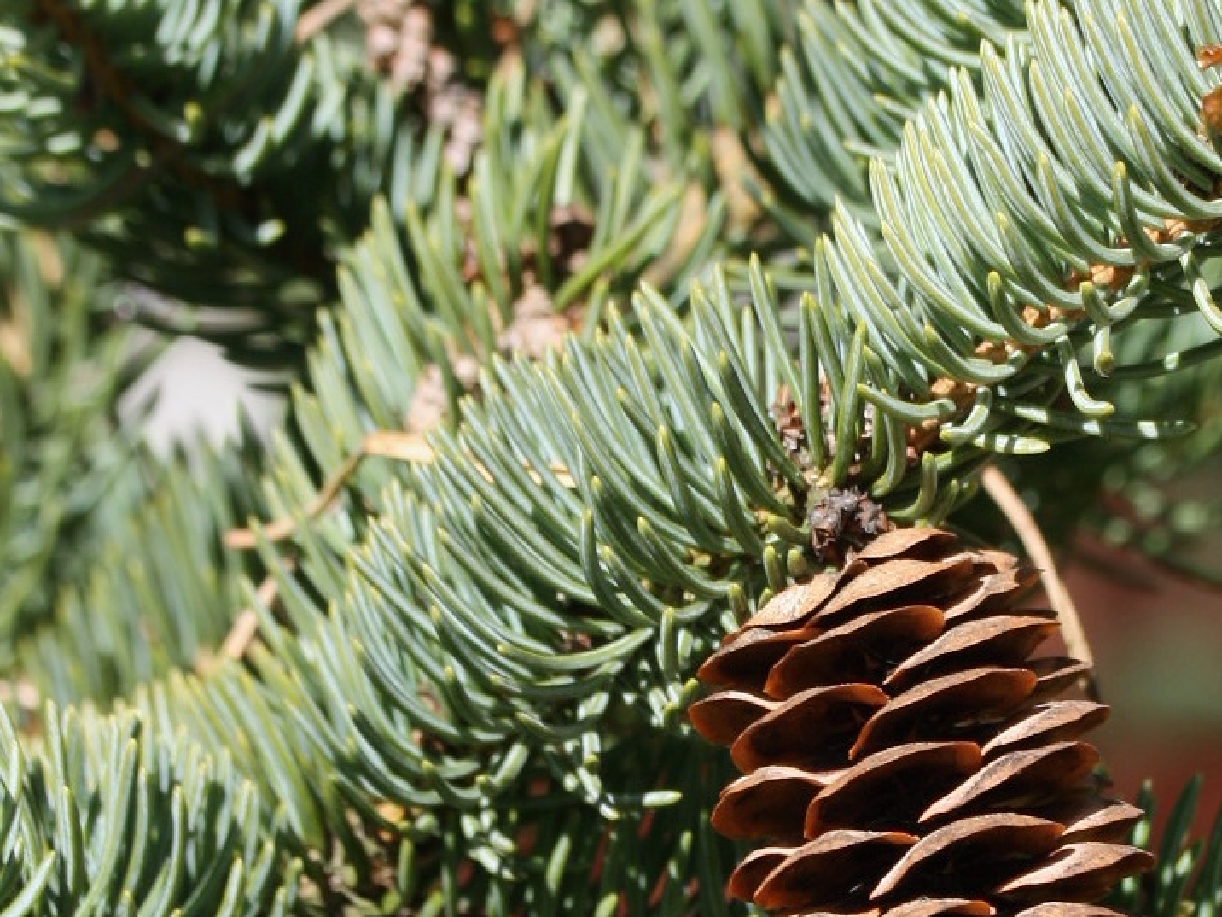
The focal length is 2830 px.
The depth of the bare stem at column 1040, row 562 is 21 cm.
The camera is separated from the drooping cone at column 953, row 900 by 19 cm.
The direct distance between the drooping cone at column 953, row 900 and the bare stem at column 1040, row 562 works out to 3 cm.
